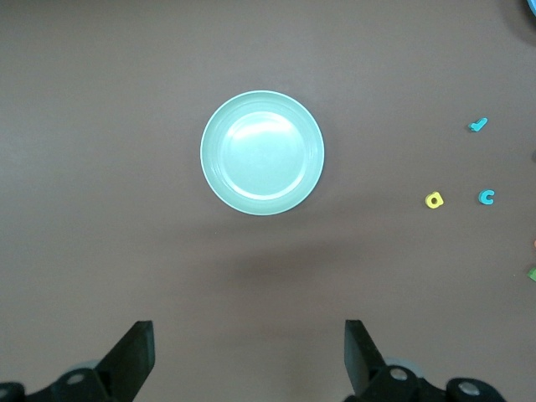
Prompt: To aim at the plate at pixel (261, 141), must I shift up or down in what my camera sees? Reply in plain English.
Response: To line up on the plate at pixel (261, 141), the camera view shows the gripper should go up.

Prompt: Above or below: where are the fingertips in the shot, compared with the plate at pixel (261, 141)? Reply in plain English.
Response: The fingertips appear below the plate at pixel (261, 141) in the shot.

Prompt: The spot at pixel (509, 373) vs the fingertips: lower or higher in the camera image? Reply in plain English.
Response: The spot at pixel (509, 373) is lower in the camera image.

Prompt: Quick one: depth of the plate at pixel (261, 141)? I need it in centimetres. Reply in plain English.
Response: The distance between the camera and the plate at pixel (261, 141) comes out to 53.1cm.

